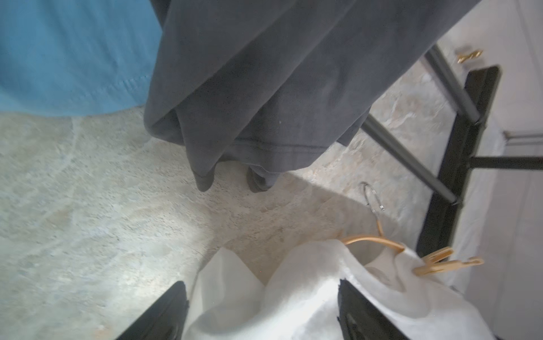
Along the gripper's pointing direction, the white t-shirt at [308, 282] lies ahead of the fingertips by 22mm.
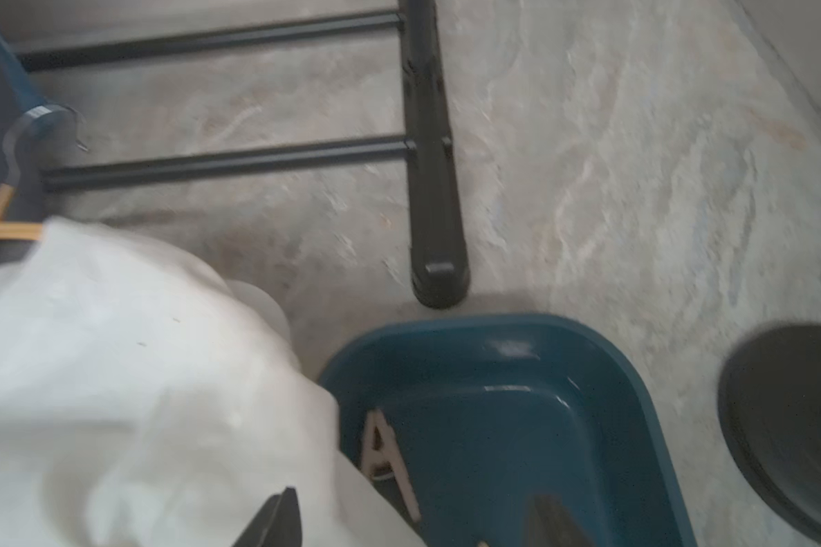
Along the gripper's pointing direction, the white t-shirt at [15, 384] lies ahead of the fingertips by 90mm.
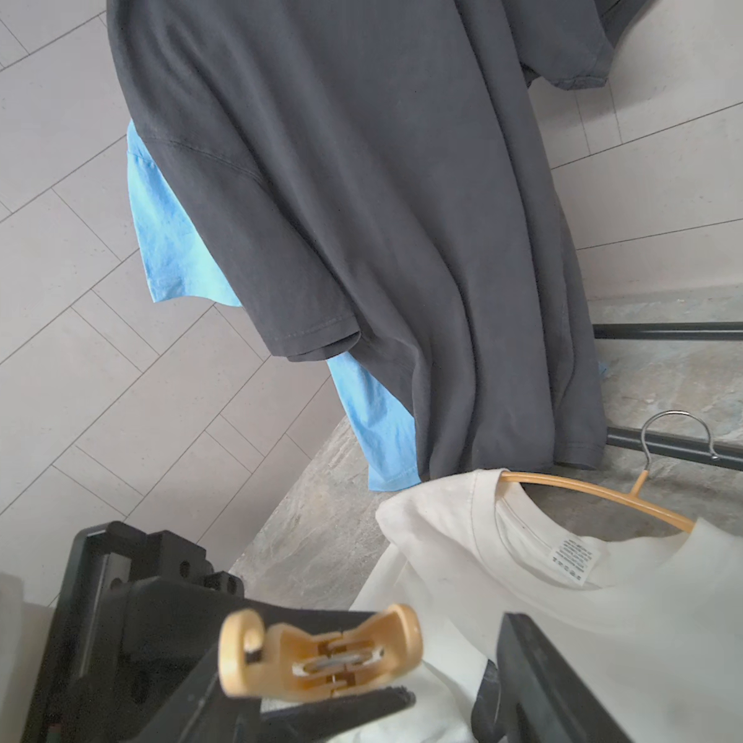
Along the gripper's pointing direction, the white t-shirt at [704, 612] lies ahead of the fingertips by 106mm.
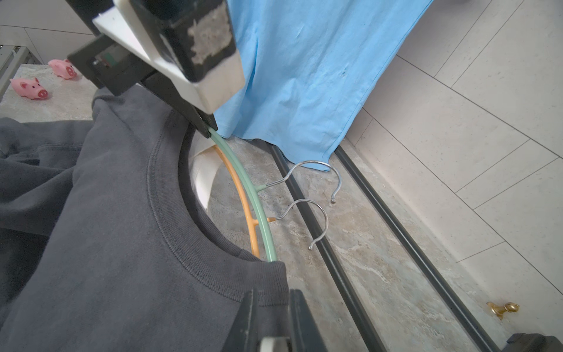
Along the gripper's pointing direction, the dark grey t-shirt at [106, 243] lies ahead of the fingertips by 41mm.
